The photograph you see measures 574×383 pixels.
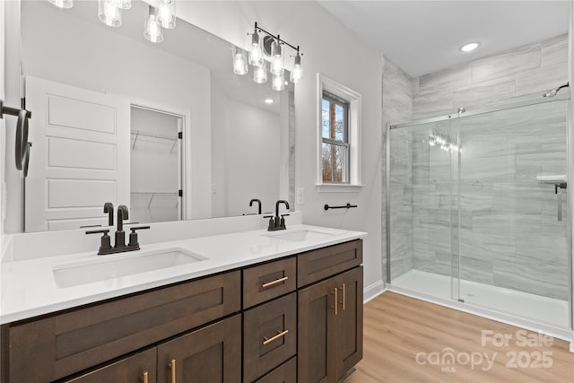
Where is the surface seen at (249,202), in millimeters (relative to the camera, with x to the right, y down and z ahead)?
(-241, 70, 1812)

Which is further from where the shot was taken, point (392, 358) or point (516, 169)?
point (516, 169)

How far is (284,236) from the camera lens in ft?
5.73

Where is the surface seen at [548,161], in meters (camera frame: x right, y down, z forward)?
(2.43, -0.27, 2.60)

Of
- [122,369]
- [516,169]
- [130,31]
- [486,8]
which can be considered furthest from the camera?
[516,169]

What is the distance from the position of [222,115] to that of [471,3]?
7.44 feet

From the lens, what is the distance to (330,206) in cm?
240

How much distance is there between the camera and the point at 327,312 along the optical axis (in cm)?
140

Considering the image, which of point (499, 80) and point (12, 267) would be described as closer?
point (12, 267)

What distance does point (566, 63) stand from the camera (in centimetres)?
267

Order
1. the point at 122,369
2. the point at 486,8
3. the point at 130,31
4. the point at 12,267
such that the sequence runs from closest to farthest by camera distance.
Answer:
1. the point at 122,369
2. the point at 12,267
3. the point at 130,31
4. the point at 486,8

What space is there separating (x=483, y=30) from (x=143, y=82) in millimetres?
3052

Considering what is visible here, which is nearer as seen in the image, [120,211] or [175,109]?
[120,211]

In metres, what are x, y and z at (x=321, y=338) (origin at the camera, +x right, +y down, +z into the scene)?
(0.17, 0.71, 1.36)

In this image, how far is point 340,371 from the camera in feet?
4.82

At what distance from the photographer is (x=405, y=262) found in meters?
3.37

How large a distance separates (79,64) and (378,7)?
2.24m

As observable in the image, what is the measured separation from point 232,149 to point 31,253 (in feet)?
3.42

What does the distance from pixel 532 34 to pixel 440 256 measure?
2.40 metres

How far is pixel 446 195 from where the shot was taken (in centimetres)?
308

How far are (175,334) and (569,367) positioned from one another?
2.39 m

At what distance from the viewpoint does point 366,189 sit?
2.83 m

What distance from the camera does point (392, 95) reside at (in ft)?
10.9
